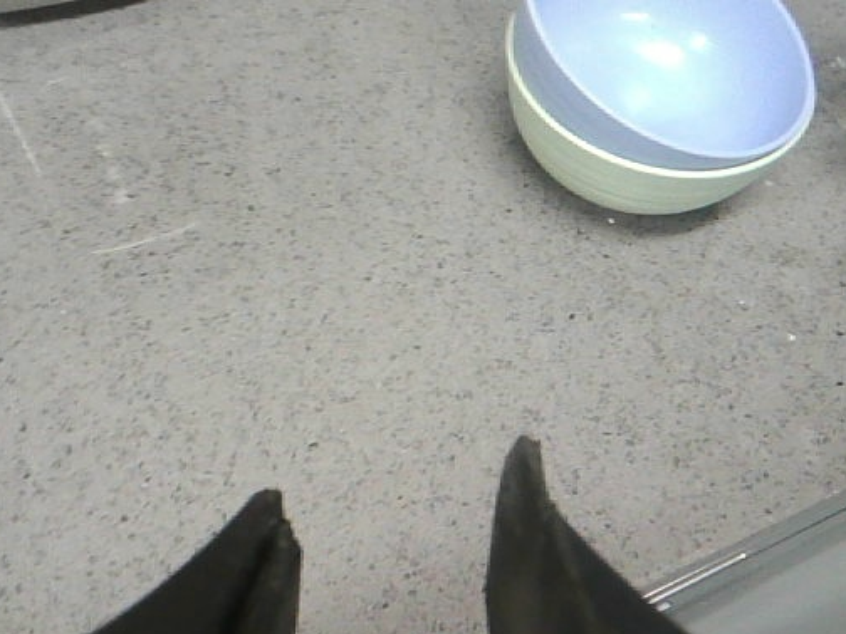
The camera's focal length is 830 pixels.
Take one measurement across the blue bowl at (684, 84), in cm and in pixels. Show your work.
True span ≈ 12.5 cm
Edge pixels: (526, 84), (813, 84)
Span in the image = 813 − 526 = 287 px
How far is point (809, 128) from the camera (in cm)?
42.5
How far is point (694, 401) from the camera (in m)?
0.341
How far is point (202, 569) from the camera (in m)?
0.086
